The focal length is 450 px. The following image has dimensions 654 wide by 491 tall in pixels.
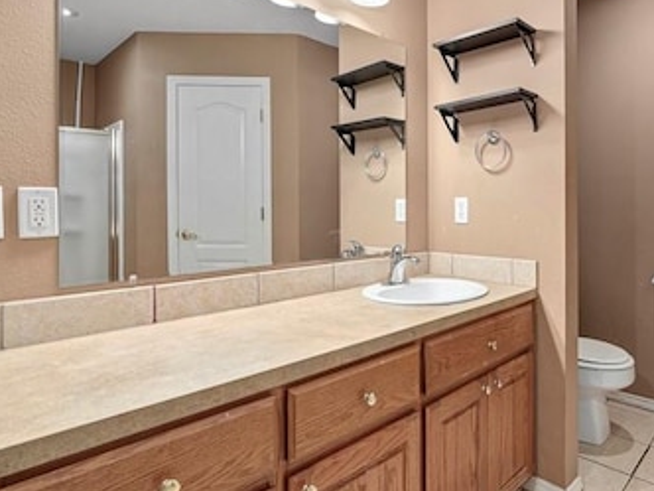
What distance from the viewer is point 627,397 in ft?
7.74

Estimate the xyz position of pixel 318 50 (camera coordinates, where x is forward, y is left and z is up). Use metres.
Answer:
(1.68, 0.01, 0.75)

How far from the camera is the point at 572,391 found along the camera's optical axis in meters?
1.66

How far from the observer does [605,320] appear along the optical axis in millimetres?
2402

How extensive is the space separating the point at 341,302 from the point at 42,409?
86cm

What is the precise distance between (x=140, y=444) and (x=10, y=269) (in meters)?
0.63

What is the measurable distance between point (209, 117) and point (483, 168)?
3.59 feet

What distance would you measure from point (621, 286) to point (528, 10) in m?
1.65

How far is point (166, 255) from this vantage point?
57.8 inches

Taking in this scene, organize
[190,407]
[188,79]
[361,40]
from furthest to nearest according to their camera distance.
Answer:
[361,40] > [188,79] > [190,407]

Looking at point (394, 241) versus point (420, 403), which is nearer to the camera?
point (420, 403)

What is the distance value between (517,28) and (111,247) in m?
1.56

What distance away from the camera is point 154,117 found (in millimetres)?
1456

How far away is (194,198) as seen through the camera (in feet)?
4.99

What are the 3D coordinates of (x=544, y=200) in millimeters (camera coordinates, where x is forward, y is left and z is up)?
(1614, -869, 180)

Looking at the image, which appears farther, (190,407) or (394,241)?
(394,241)

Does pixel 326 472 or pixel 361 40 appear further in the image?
pixel 361 40

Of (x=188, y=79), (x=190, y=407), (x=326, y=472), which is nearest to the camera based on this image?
(x=190, y=407)

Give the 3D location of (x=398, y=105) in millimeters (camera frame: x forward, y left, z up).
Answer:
(1933, -342, 634)

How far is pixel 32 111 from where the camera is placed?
1222 millimetres

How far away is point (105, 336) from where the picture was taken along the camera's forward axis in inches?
50.3

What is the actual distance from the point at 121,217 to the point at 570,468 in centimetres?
182

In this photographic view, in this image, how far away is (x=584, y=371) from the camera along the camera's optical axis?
1.93m
